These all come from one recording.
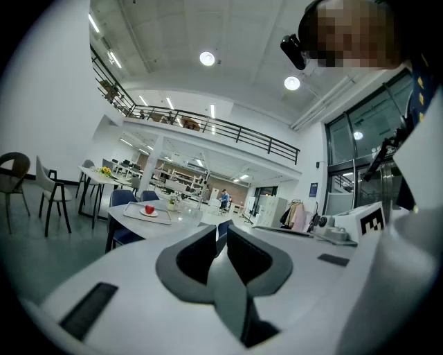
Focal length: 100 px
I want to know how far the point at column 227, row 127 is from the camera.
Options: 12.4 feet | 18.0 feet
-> 12.4 feet
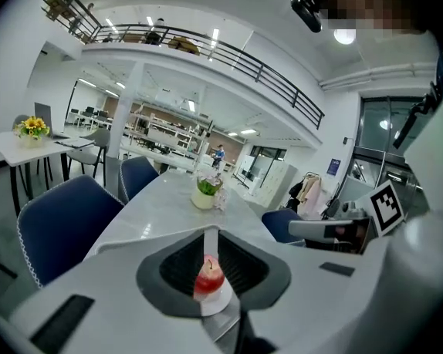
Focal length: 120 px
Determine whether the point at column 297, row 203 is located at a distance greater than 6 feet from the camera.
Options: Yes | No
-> Yes
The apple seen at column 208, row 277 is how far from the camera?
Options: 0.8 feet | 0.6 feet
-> 0.6 feet
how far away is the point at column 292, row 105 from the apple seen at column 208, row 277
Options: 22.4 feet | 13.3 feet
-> 13.3 feet
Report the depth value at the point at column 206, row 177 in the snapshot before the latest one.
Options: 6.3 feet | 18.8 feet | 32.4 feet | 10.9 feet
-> 10.9 feet
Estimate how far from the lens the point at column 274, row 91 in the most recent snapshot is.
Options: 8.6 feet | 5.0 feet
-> 8.6 feet
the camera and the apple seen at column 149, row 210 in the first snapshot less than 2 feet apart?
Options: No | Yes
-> No
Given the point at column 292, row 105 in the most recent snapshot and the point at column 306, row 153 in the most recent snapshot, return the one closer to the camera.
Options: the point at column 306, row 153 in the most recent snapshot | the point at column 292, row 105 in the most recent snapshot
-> the point at column 292, row 105 in the most recent snapshot
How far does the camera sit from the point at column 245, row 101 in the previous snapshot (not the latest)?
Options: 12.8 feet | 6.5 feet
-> 12.8 feet
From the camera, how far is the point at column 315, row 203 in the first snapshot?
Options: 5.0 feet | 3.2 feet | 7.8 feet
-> 7.8 feet
